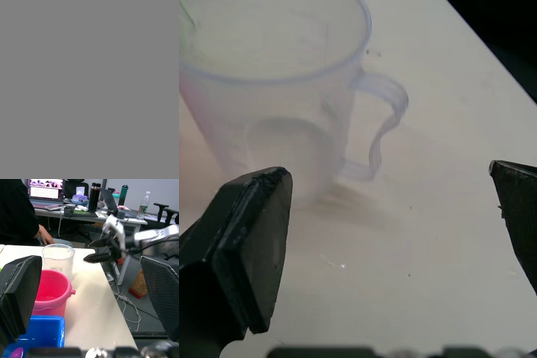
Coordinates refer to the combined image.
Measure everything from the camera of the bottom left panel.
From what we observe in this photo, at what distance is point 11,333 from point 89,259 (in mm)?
340

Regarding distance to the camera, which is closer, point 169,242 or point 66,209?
point 169,242

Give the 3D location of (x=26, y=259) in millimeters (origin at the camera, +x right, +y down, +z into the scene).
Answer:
(-34, -5, 78)

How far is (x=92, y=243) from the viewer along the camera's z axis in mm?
431

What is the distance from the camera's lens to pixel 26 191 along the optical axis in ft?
2.714

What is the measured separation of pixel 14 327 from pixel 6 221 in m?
0.929

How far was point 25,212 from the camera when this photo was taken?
0.826m

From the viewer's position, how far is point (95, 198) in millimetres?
1020

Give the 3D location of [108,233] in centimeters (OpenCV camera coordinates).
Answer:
(4.7, -8.9, 37.4)

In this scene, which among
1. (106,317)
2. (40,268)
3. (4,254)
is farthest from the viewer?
(4,254)

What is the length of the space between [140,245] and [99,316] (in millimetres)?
198

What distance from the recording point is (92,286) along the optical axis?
1.357 ft

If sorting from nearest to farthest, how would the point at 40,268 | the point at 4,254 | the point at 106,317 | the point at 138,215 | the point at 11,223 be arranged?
the point at 40,268, the point at 106,317, the point at 4,254, the point at 11,223, the point at 138,215

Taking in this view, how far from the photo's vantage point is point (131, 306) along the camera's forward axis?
4.673 ft

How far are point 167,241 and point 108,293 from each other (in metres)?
0.191

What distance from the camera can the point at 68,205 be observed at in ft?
3.472

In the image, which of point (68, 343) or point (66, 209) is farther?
point (66, 209)

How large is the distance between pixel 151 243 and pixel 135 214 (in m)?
0.927

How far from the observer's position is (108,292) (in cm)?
40.2

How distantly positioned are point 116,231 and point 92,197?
77.6 centimetres

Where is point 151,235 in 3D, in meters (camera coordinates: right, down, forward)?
(0.152, -0.081, 0.367)

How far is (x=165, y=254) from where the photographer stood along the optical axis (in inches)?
15.22

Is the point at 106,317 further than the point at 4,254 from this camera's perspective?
No
